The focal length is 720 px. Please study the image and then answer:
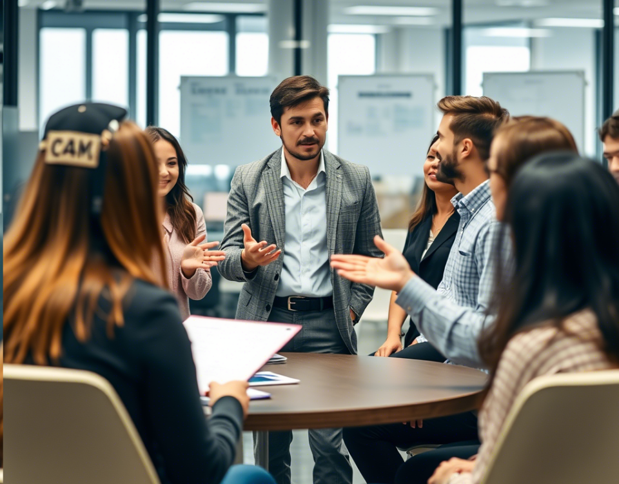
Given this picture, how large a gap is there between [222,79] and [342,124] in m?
0.99

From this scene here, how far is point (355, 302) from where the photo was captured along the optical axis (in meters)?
2.74

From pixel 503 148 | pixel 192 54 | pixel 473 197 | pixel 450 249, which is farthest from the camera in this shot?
pixel 192 54

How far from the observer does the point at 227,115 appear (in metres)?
5.55

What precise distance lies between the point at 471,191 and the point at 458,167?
0.11m

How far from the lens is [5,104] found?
498 cm

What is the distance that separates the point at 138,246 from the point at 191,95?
4689 mm

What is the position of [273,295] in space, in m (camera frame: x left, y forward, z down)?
(0.13, 2.63, 0.20)

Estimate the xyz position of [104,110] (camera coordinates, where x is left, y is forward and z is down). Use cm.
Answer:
(31, 110, -20)

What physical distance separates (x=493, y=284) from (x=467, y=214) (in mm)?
905

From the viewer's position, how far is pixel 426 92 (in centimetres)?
562

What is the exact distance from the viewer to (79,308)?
1.02m

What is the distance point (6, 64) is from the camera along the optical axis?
17.0 feet

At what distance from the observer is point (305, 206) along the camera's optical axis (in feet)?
9.14

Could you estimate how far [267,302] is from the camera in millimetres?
2637

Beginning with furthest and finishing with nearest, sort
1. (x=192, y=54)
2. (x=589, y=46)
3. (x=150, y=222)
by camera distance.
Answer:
1. (x=589, y=46)
2. (x=192, y=54)
3. (x=150, y=222)

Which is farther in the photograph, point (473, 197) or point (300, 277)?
point (300, 277)

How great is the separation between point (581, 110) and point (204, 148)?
294cm

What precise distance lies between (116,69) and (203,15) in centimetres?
98

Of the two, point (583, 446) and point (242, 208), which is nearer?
point (583, 446)

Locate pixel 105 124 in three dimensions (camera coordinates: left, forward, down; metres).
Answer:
(0.31, 1.08, -0.18)

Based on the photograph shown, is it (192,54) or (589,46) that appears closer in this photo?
(192,54)

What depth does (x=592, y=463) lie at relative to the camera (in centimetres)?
117
